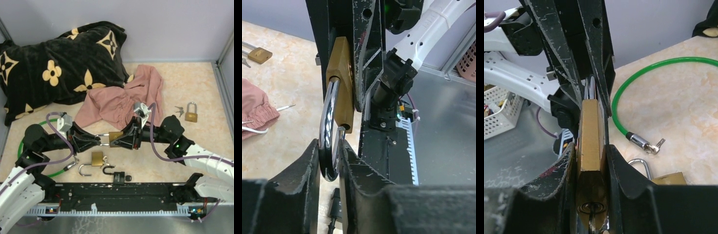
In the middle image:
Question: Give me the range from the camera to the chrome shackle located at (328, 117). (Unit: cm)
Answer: Roughly 12.8cm.

